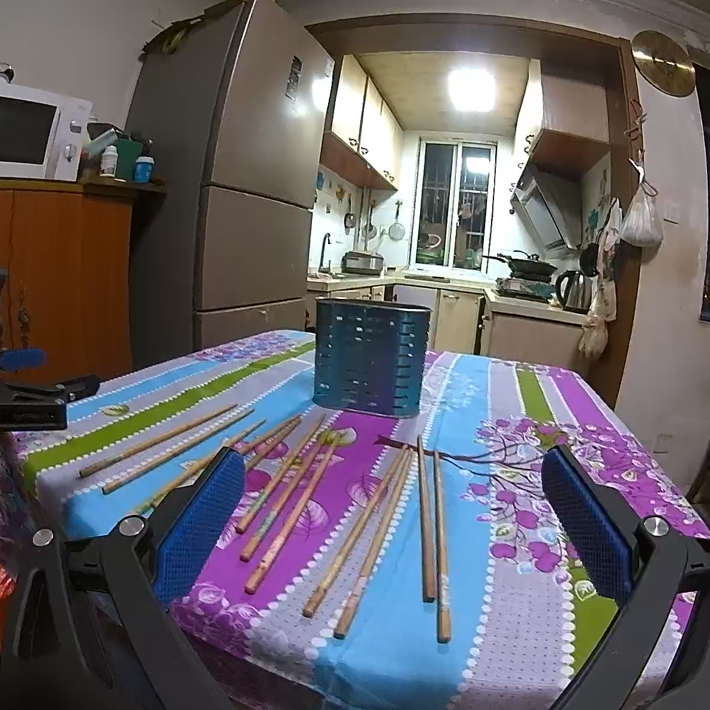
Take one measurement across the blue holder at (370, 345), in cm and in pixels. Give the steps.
Actual size ≈ 14.2 cm
Edges: (315, 351), (423, 362)
Apparent size = √((423 − 315)² + (362 − 351)²) = 109 px
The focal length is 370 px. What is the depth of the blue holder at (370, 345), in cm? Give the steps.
Depth = focal length × actual size ÷ apparent size = 370 × 14.2 ÷ 109 = 48.2 cm
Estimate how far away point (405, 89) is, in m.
2.396
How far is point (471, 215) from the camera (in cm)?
351.8
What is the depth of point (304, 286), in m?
1.414
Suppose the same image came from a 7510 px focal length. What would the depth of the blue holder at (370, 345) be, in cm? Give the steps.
Depth = focal length × actual size ÷ apparent size = 7510 × 14.2 ÷ 109 = 978.4 cm
